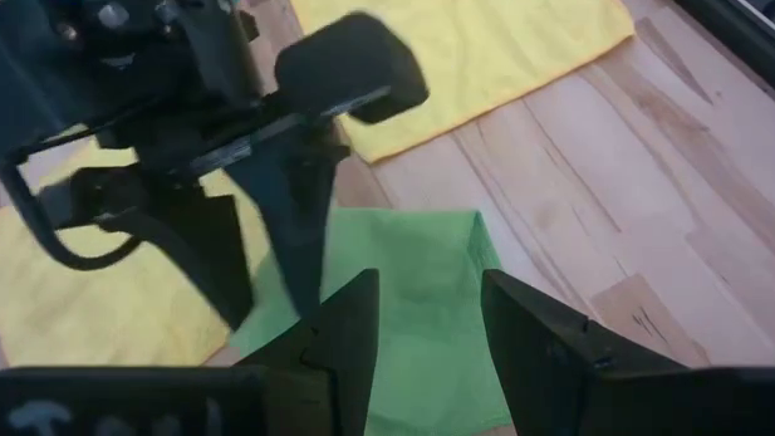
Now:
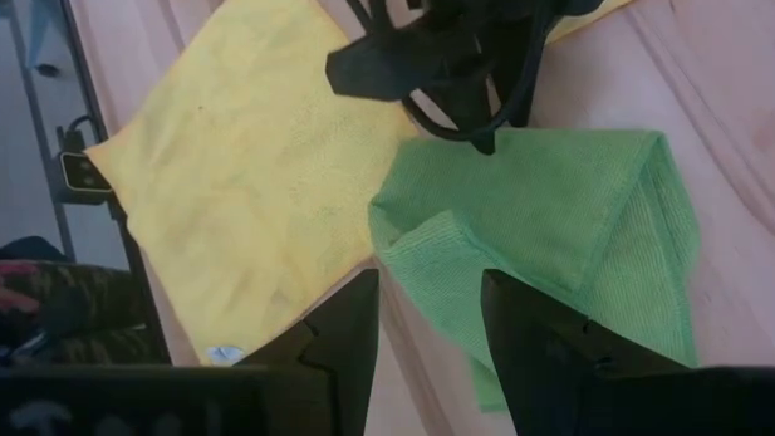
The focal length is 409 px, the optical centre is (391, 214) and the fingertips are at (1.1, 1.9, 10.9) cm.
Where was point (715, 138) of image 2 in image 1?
[513, 220]
